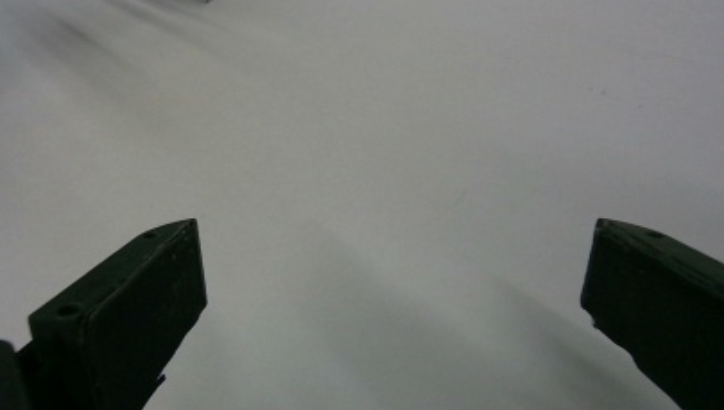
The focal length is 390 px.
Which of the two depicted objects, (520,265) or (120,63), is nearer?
(520,265)

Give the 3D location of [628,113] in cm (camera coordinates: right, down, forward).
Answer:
(10.8, -3.7, 15.8)

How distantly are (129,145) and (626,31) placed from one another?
10.16 inches

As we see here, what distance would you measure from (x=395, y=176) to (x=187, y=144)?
10.9cm

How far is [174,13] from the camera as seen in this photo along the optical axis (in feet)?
0.990

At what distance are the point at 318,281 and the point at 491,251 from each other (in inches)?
2.33

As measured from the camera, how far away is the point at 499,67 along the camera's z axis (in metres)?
0.191

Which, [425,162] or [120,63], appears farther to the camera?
[120,63]

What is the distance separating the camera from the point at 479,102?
177mm

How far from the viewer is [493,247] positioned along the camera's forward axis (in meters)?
0.131

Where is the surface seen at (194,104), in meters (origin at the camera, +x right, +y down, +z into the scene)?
(-0.094, -0.056, 0.215)

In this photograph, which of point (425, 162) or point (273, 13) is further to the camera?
point (273, 13)

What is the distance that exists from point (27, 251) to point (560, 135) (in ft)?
0.754

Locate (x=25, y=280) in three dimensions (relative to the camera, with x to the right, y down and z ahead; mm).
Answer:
(-137, 31, 156)

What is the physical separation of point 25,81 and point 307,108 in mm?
229

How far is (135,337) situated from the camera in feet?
0.208

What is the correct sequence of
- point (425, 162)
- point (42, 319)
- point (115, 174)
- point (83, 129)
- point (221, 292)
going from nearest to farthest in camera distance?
point (42, 319) → point (221, 292) → point (425, 162) → point (115, 174) → point (83, 129)

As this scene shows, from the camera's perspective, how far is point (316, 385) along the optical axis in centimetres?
11.2

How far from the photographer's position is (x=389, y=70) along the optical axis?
20.4cm

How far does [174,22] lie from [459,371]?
311mm

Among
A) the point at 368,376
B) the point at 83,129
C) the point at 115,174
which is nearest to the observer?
the point at 368,376

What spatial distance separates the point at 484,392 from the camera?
0.342 feet

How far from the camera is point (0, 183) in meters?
0.200
